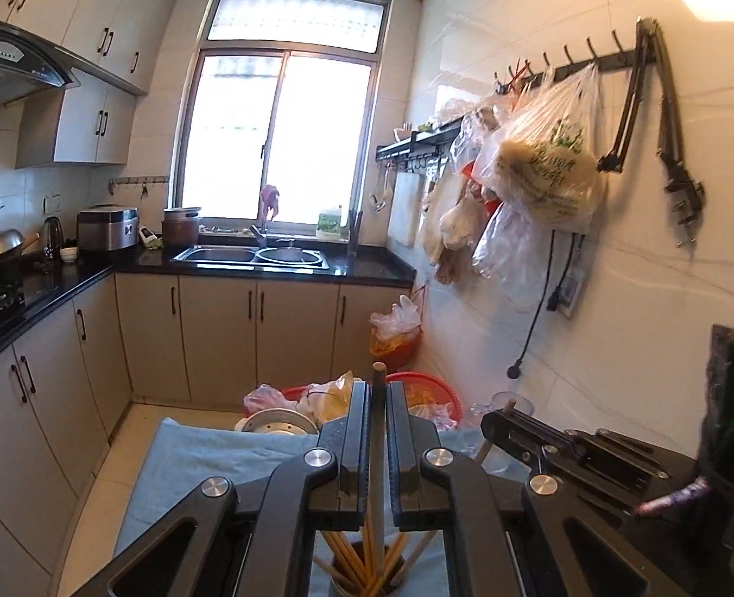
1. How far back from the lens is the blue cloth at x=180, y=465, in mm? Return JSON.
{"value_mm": 447}
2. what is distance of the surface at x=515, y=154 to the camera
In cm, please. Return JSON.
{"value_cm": 51.4}
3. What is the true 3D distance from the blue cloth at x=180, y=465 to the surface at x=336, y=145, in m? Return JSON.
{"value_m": 1.880}
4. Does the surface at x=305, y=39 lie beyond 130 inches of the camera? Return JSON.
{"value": false}
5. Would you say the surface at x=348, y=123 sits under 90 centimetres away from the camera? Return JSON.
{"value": false}
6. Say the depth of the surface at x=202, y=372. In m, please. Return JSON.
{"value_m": 1.486}
